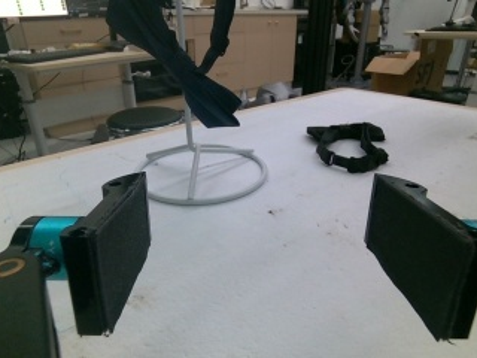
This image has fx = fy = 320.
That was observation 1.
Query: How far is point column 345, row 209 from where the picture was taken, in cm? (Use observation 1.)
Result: 27.5 cm
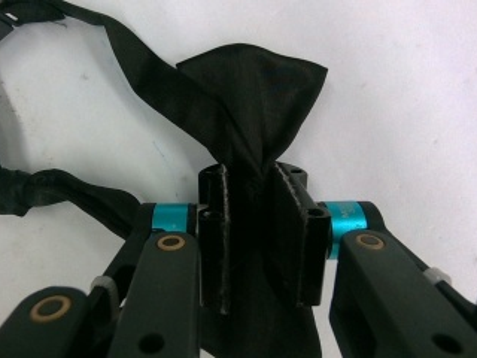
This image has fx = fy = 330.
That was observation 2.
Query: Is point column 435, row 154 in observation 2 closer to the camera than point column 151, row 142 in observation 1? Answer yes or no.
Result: Yes
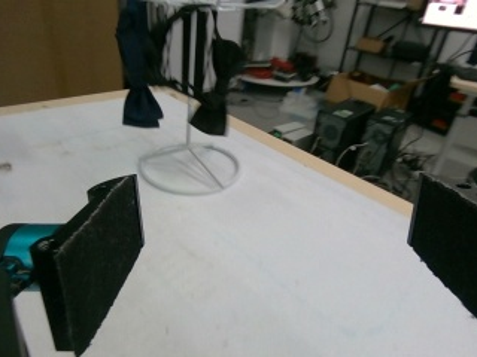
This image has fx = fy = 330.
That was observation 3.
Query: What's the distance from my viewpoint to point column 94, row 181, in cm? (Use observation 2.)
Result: 11.1 cm
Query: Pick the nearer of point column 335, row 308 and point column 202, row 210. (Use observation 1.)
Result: Point column 335, row 308
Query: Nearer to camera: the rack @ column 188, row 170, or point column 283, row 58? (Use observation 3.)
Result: The rack @ column 188, row 170
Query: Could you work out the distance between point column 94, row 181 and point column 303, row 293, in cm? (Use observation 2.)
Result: 7.9 cm
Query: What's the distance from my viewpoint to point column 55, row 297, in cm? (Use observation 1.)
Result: 18.7 cm
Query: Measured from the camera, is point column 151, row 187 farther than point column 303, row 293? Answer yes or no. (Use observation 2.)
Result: Yes
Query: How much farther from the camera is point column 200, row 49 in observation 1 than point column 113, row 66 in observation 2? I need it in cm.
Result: 270.5 cm
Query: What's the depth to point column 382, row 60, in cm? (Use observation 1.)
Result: 221.4 cm
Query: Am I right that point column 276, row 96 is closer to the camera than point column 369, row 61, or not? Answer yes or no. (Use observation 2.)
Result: Yes
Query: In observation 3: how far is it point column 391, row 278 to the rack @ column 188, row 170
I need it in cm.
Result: 27.6 cm
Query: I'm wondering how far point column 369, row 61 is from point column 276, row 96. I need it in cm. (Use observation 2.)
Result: 4.8 cm
